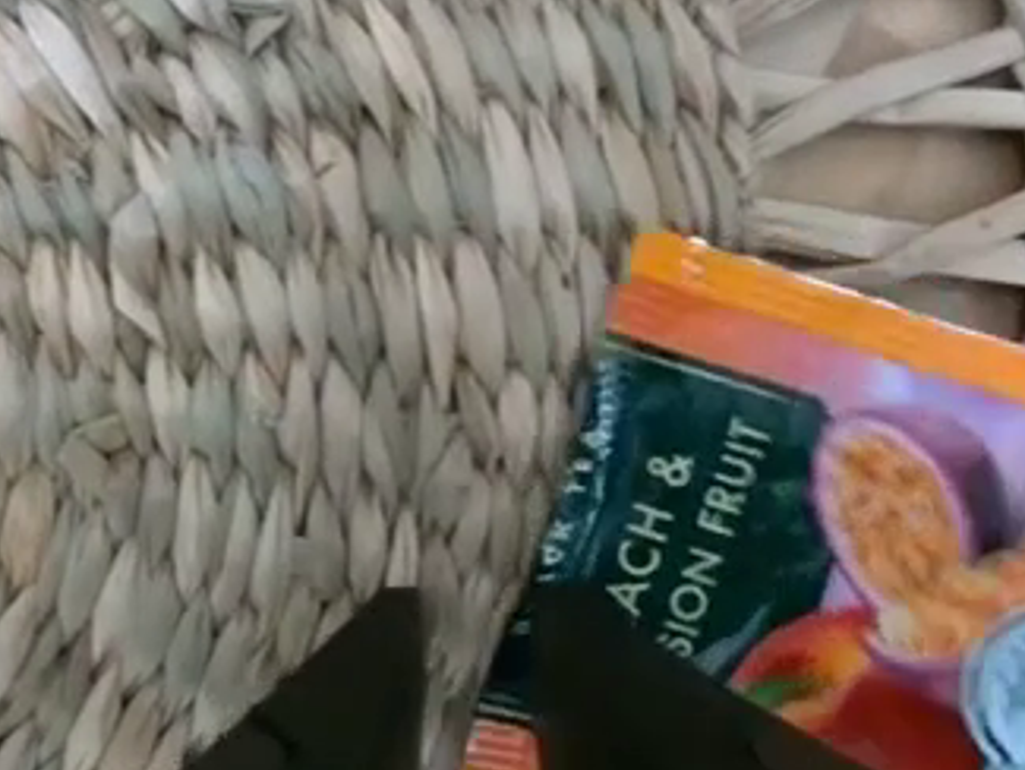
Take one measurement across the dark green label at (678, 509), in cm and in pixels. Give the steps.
Real size: about 2.6 cm
Opposite edges: (564, 474), (829, 556)
Size in pixels = sqrt((829 - 564)^2 + (556 - 474)^2) = 277 px
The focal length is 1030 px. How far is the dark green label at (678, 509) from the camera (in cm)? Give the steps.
Depth = focal length * real size / size in pixels = 1030 * 2.6 / 277 = 9.7 cm
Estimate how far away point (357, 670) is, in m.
0.08
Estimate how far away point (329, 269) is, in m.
0.09
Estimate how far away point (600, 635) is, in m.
0.09
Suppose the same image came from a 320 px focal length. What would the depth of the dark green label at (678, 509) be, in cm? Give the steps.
Depth = focal length * real size / size in pixels = 320 * 2.6 / 277 = 3.0 cm
